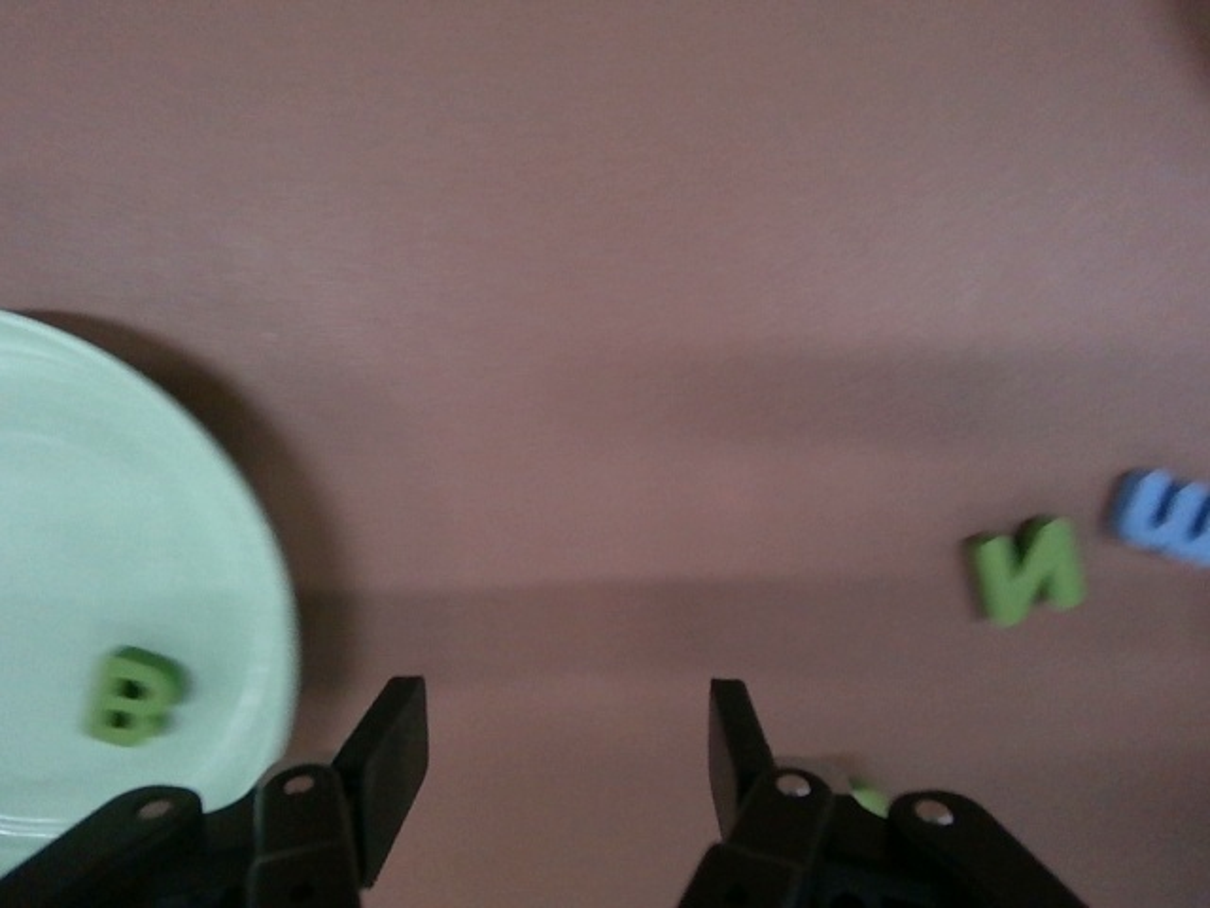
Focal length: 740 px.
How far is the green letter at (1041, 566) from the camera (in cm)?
24.2
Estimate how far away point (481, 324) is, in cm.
23.3
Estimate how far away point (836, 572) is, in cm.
25.0
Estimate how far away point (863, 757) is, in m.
0.262
